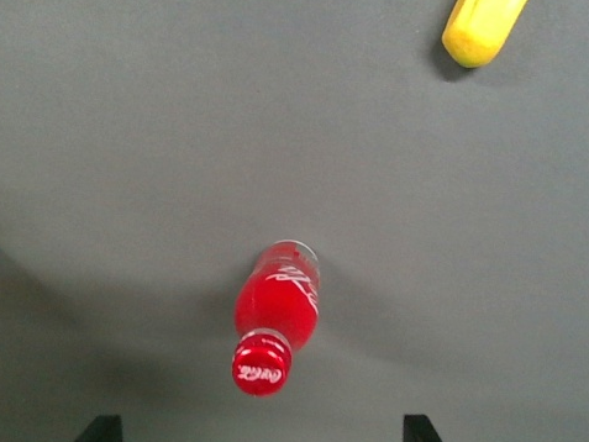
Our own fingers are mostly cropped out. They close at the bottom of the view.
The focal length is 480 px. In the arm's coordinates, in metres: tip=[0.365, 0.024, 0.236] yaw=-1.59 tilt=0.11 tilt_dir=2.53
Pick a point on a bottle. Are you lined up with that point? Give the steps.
Bottle: at (277, 300)
Spot straight below the gripper: (277, 335)
Error right in the image: about -0.004 m
Error up in the image: about 0.004 m
Image right, in the arm's axes = (cos(yaw), sin(yaw)) = (cos(-1.59), sin(-1.59)) = (-0.019, -1.000)
Image up, in the arm's axes = (-sin(yaw), cos(yaw)) = (1.000, -0.019)
Move = error right * image right + error up * image up = -0.004 * (-0.019, -1.000) + 0.004 * (1.000, -0.019) = (0.004, 0.004) m
New position = tip + move = (0.365, 0.024) + (0.004, 0.004) = (0.369, 0.028) m
Distance to move = sqrt(0.004^2 + 0.004^2) = 0.006 m
Lined up (within 0.02 m)? 0.006 < 0.02, so yes
